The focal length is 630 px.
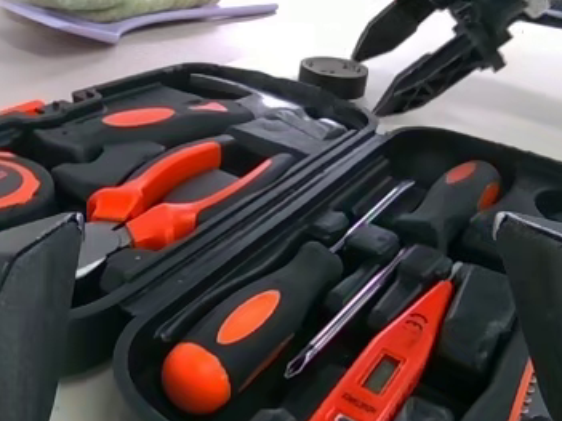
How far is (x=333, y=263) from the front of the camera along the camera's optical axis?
0.767 ft

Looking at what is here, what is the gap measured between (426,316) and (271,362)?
0.182 ft

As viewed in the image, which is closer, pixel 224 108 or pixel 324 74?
pixel 224 108

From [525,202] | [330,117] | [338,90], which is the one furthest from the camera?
[338,90]

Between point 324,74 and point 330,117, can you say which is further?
point 324,74

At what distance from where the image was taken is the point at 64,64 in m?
0.469

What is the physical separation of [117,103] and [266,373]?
0.653 feet

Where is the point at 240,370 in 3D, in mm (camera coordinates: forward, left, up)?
(184, 12, -46)

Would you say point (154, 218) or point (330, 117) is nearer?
point (154, 218)

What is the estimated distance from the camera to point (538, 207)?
0.299 metres

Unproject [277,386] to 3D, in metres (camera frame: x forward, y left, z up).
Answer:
(0.194, 0.001, -0.054)

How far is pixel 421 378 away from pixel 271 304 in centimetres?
5.2

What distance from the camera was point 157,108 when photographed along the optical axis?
32.7 centimetres

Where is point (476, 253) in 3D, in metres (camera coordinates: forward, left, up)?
(0.264, -0.079, -0.018)

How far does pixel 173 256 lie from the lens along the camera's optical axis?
21.4 cm

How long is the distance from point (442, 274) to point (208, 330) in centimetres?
9.7

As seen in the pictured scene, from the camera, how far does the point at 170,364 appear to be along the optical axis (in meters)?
0.180

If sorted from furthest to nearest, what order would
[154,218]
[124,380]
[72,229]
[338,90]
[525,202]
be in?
[338,90] → [525,202] → [154,218] → [124,380] → [72,229]

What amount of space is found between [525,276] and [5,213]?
0.192 metres

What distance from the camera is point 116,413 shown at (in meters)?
0.195

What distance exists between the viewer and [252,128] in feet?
1.081

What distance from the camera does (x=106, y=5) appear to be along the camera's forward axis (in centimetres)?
52.2

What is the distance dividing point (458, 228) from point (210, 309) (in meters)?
0.121
